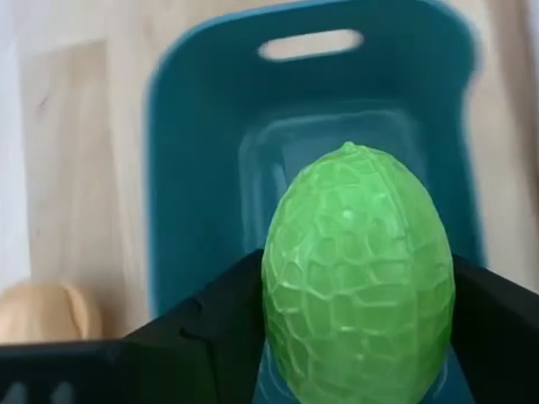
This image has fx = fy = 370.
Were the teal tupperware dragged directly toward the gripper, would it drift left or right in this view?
Right.

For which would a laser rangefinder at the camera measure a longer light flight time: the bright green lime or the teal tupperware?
The teal tupperware.

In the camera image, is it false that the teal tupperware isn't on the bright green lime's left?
Yes.

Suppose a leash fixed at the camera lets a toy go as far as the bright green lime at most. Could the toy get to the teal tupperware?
No.

